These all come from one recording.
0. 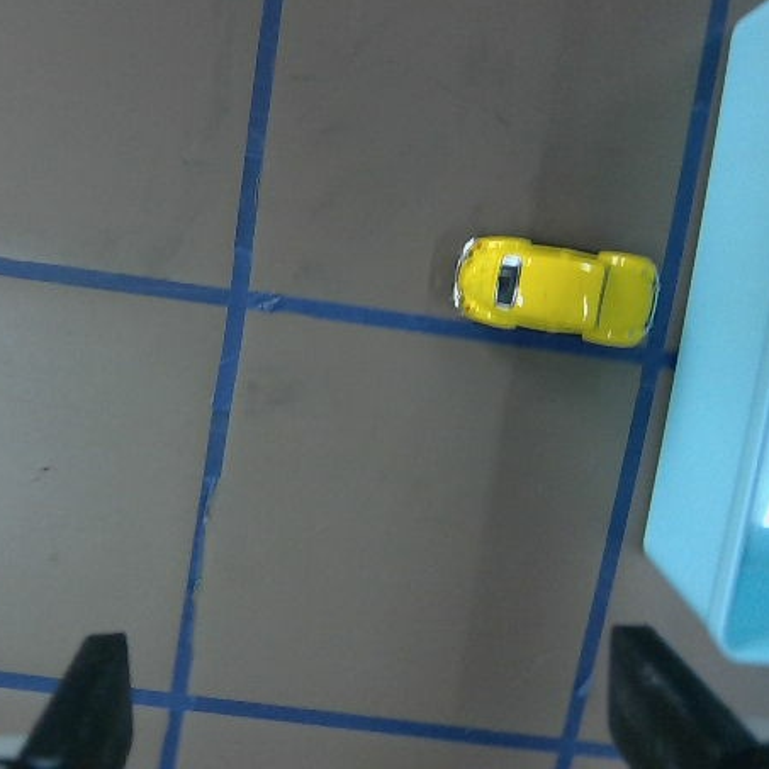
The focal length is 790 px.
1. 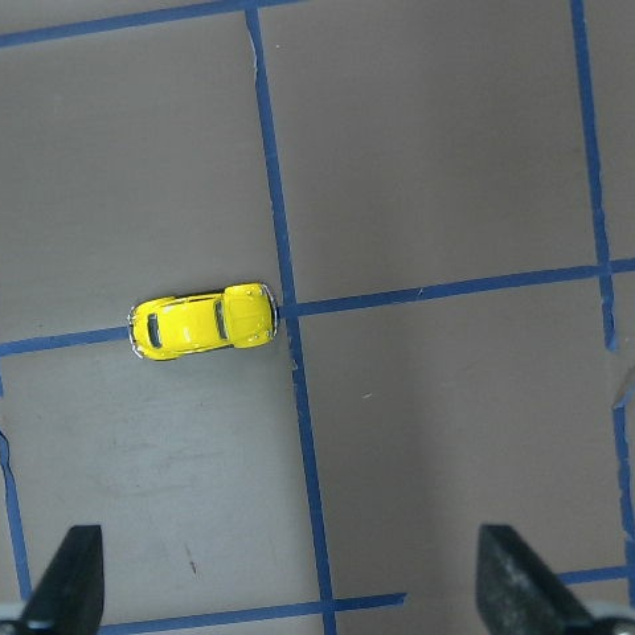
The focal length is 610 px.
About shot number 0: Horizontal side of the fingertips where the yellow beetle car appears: right
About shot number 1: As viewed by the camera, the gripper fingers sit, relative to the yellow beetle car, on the right.
